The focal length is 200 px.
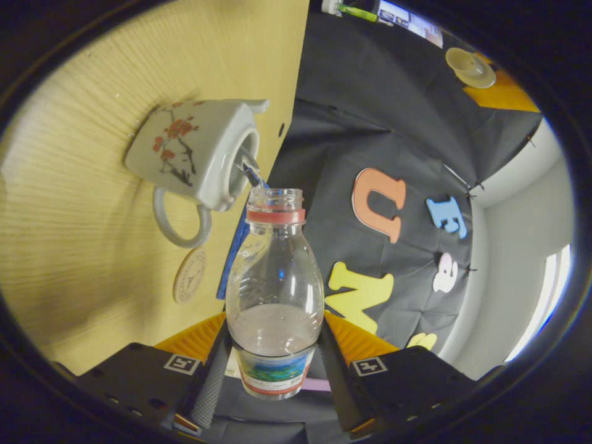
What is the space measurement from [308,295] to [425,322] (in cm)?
115.5

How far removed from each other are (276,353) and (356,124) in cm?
119.5

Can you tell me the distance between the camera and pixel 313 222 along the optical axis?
0.778 meters

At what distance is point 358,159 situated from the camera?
2.997ft

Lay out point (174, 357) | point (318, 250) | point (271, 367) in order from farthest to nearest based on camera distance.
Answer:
1. point (318, 250)
2. point (271, 367)
3. point (174, 357)

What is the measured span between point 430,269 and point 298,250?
1.095 m

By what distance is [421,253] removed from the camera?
0.883 meters

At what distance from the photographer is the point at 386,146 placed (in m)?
0.996

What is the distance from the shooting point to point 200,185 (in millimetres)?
67

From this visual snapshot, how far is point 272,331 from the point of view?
9.4cm

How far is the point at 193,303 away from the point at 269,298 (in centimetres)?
26.2

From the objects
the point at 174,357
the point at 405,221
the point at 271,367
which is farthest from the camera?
the point at 405,221

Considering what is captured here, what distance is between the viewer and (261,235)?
4.18 inches

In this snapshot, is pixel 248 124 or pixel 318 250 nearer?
pixel 248 124

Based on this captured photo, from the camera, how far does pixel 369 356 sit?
7.2cm

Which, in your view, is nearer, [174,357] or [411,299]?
[174,357]

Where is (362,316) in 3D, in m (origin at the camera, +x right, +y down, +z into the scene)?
(0.294, 0.450, 0.720)

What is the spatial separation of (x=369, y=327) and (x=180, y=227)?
862mm

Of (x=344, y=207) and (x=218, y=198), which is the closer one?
(x=218, y=198)

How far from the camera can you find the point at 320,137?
0.903 m

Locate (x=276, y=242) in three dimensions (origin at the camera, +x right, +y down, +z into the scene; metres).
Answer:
(-0.010, 0.013, 0.105)

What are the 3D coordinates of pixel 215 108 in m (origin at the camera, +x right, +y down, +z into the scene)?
(-0.034, -0.058, 0.069)

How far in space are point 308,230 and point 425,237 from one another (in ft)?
2.242
